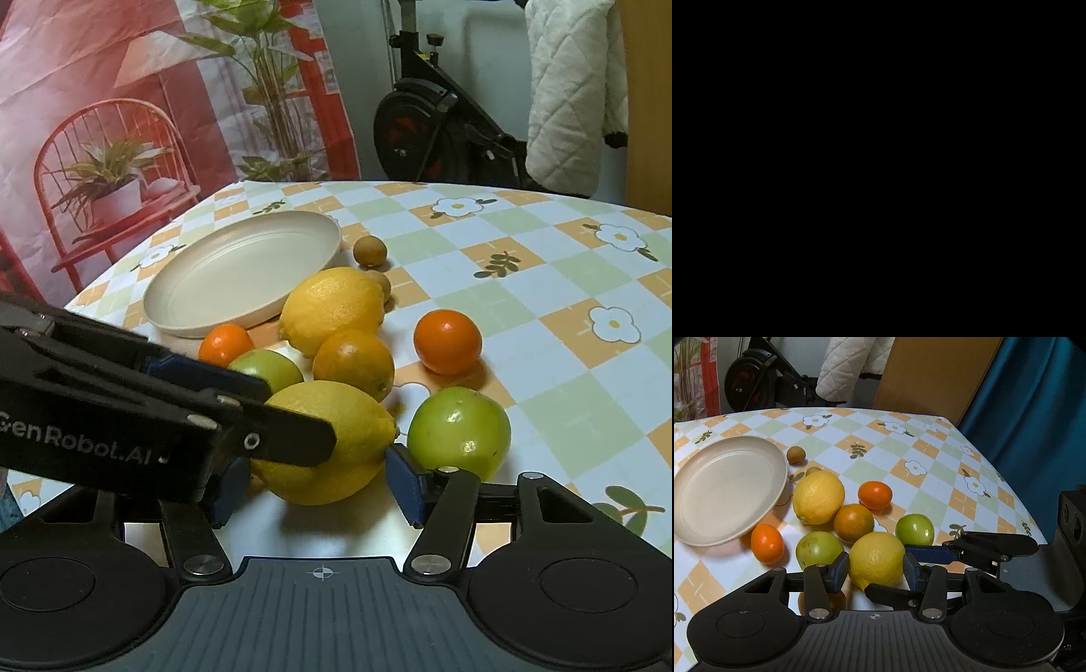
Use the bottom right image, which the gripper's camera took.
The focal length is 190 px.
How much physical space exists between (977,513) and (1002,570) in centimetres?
21.0

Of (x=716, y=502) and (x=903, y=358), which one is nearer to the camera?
(x=716, y=502)

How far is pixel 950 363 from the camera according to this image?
1.438 ft

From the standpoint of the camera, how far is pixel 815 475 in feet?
0.656

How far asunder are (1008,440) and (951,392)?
24.6cm

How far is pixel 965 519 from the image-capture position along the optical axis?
0.292 meters

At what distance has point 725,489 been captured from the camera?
0.204 metres

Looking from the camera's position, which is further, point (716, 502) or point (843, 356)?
point (843, 356)

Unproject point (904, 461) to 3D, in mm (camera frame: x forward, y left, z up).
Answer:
(339, -53, 90)

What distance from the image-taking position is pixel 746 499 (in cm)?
20.6

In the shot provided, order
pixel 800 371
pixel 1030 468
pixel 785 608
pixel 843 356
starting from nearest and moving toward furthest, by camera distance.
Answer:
pixel 785 608
pixel 1030 468
pixel 843 356
pixel 800 371

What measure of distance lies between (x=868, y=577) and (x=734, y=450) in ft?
0.924

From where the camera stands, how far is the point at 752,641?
0.038 metres

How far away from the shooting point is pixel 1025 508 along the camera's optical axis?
37.6 centimetres

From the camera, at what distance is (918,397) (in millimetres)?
560

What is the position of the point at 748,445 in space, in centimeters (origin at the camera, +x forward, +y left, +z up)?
(24.4, 20.1, 10.4)

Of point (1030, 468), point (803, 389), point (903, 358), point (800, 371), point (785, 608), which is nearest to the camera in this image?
point (785, 608)

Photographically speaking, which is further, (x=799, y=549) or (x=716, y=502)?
(x=716, y=502)

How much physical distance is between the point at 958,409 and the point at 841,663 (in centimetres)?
72.0

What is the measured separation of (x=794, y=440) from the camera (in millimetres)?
303

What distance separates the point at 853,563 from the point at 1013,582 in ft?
0.436

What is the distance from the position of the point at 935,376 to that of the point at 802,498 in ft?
1.910

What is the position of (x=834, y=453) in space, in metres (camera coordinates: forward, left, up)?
(0.306, 0.069, 0.097)
